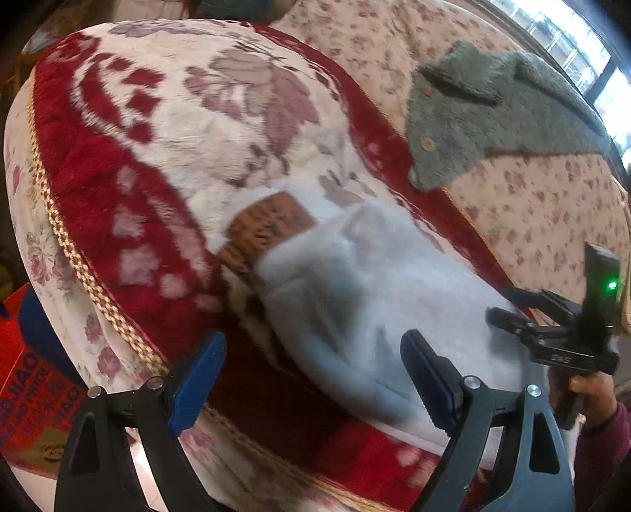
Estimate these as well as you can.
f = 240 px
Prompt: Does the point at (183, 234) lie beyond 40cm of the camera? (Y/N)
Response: N

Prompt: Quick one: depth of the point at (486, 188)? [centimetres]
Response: 39.1cm

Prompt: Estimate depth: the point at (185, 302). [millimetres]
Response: 139mm

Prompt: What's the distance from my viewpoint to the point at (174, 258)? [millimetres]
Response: 144mm

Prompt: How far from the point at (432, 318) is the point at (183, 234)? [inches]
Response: 7.5in

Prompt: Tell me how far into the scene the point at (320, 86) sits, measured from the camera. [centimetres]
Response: 27.8cm

